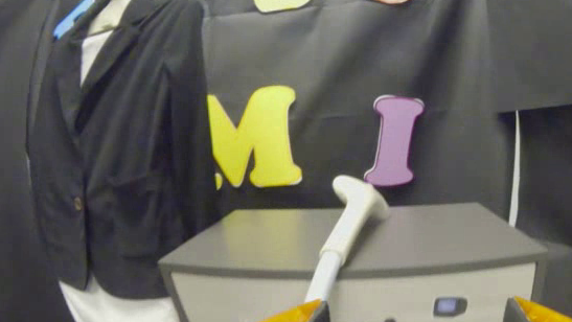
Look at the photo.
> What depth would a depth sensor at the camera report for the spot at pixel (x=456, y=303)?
35.1 centimetres
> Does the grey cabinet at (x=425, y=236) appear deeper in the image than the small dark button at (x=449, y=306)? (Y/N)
Y
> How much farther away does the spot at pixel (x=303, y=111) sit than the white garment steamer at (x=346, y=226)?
50.8 centimetres
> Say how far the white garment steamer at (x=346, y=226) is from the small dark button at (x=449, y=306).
17.8 centimetres
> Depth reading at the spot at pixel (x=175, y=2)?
55.9 centimetres
